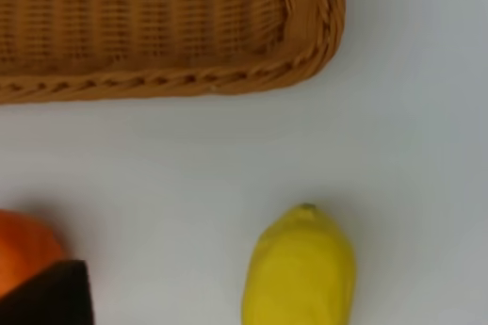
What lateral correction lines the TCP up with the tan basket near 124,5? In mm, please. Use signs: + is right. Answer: -112
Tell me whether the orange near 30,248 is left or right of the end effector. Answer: left
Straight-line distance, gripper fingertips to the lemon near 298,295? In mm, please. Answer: 165
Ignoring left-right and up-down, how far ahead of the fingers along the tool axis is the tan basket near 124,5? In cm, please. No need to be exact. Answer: 26
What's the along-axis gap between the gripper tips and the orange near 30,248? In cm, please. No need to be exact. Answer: 16
